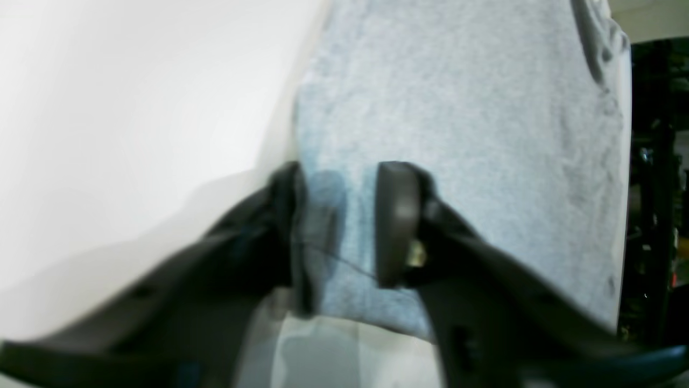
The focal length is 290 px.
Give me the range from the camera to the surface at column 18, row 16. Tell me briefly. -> The surface at column 18, row 16 is at a depth of 69 mm.
